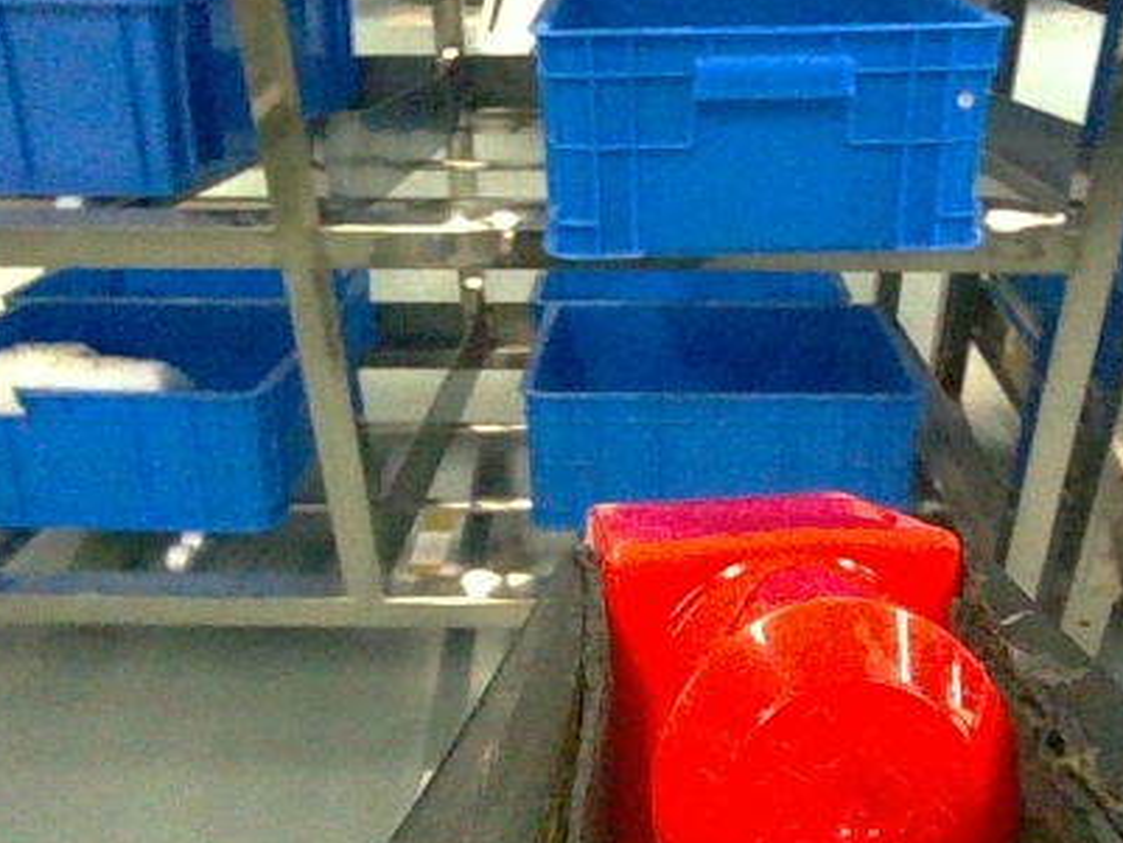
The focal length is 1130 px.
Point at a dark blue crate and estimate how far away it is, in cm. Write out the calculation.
Position in the image: (653, 399)
Edges: (527, 415), (919, 415)
Span in the image = 919 - 527 = 392 px
True span ≈ 40.7 cm
Distance = focal length * true span / span in the image = 1130 * 40.7 / 392 = 117.3 cm
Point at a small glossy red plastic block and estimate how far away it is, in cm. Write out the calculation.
Position in the image: (816, 768)
Edges: (615, 752), (1009, 724)
Span in the image = sqrt((1009 - 615)^2 + (752 - 724)^2) = 395 px
True span ≈ 2.7 cm
Distance = focal length * true span / span in the image = 1130 * 2.7 / 395 = 7.7 cm
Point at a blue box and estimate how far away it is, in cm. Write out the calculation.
Position in the image: (740, 105)
Edges: (544, 115), (983, 103)
Span in the image = sqrt((983 - 544)^2 + (115 - 103)^2) = 439 px
True span ≈ 30.6 cm
Distance = focal length * true span / span in the image = 1130 * 30.6 / 439 = 78.8 cm
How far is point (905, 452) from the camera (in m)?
1.189
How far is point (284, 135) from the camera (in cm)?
87.8
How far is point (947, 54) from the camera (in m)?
0.761
